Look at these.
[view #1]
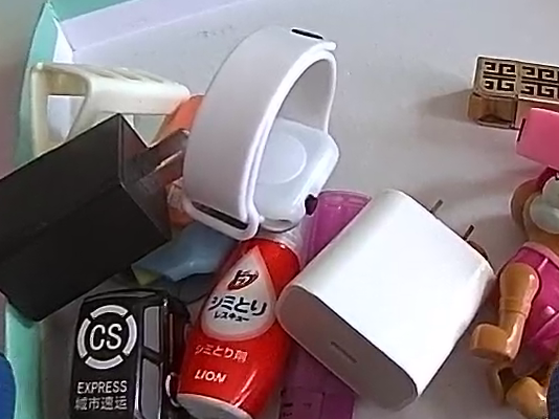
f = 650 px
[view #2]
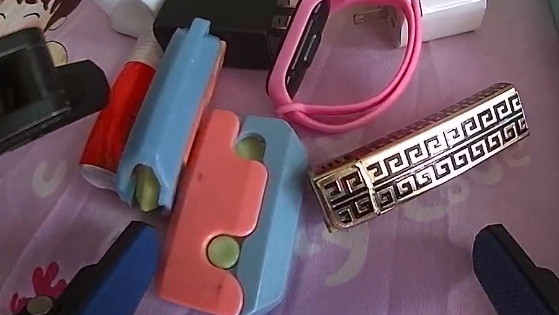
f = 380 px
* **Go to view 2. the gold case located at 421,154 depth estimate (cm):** 11.8
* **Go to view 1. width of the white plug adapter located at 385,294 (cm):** 4.1
